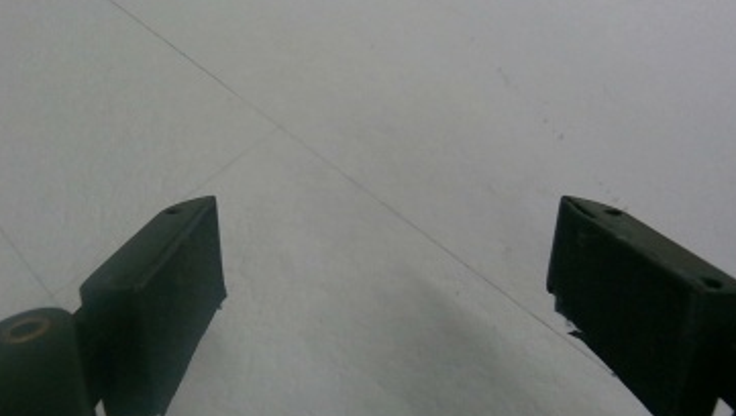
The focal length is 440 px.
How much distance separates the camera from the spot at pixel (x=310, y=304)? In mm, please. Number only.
137
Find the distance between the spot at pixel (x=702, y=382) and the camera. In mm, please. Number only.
70
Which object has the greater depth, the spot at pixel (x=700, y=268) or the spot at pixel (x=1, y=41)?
spot at pixel (x=1, y=41)
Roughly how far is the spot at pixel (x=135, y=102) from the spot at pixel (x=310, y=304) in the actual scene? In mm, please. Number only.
112
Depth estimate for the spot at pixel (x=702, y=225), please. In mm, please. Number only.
166
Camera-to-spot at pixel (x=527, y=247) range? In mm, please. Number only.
154
